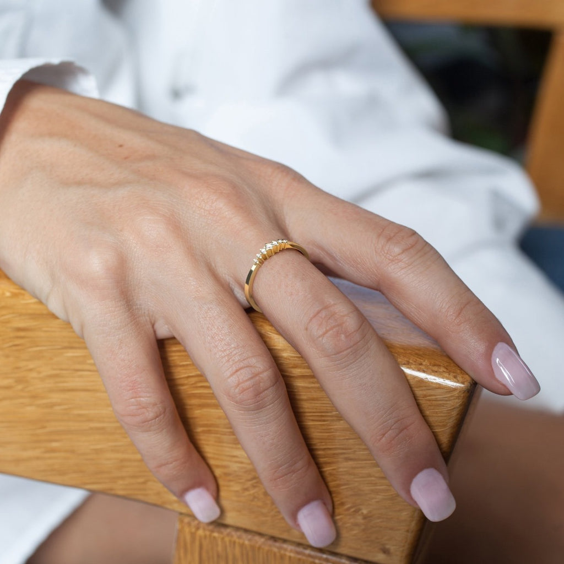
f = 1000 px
What's the distance to the gold ring at (261, 260) from the camera position?
1) 256 mm
2) 43 mm
3) 78 mm
4) 141 mm
=> 1)
I'm wondering whether the gold ring at (261, 260) is less wide than 45 mm.
1) Yes
2) No
=> 1)
